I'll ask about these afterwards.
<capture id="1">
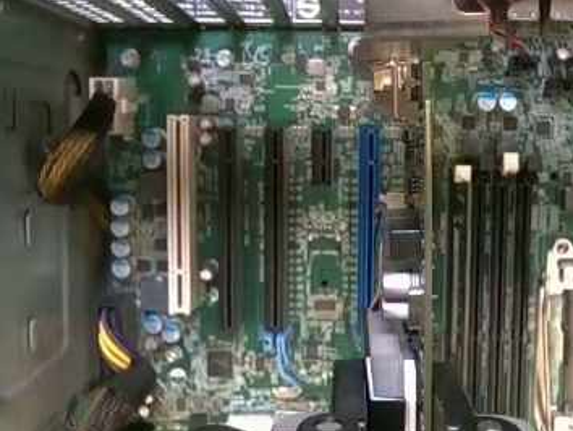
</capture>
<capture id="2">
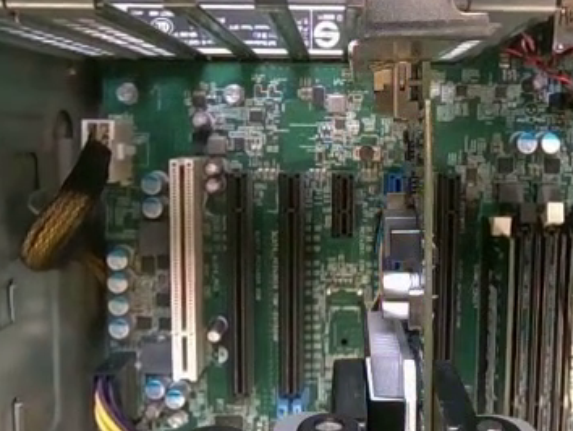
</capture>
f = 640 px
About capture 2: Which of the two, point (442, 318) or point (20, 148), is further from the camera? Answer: point (442, 318)
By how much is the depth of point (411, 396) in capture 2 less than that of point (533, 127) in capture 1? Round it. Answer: 0.15 m
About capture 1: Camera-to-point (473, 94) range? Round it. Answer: ~0.27 m
